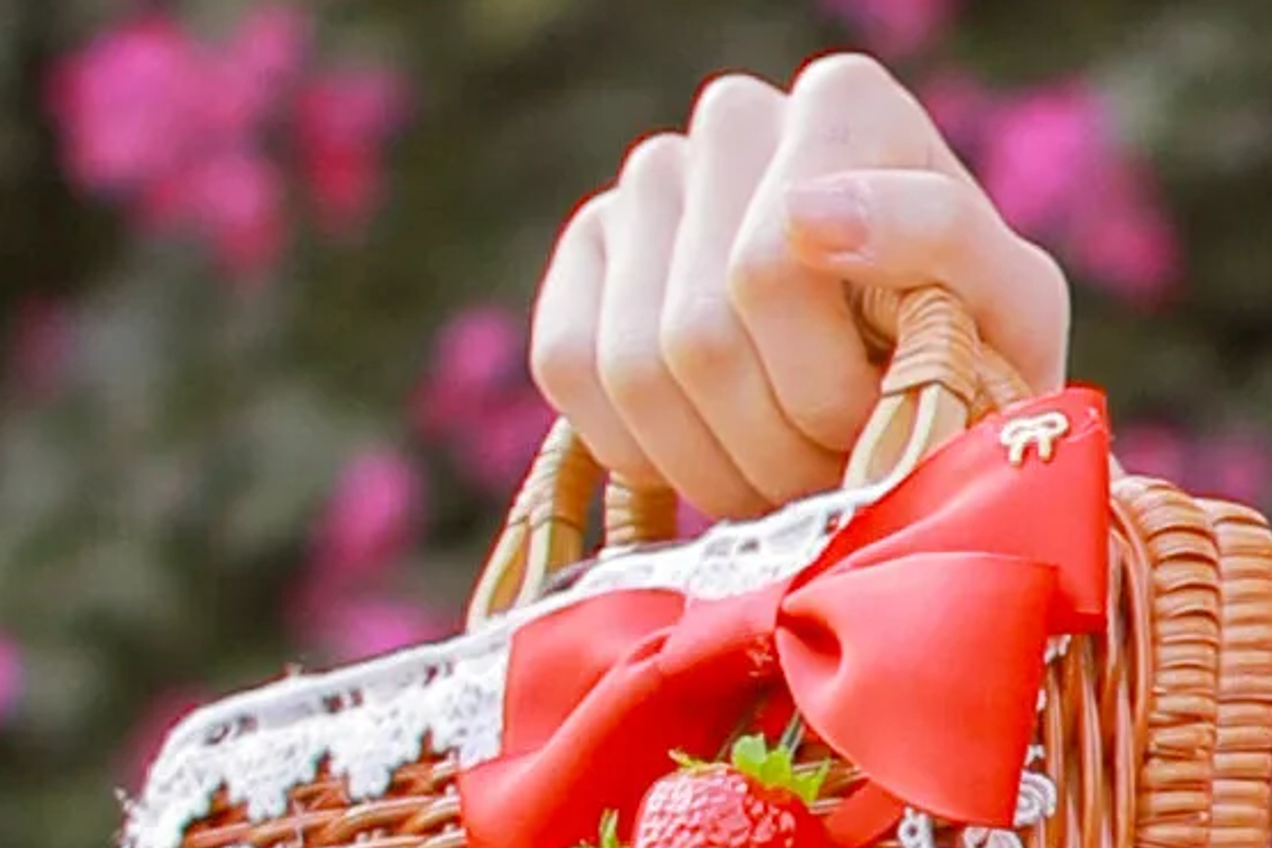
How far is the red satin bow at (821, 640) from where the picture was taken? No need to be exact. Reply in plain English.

About 856mm from the camera.

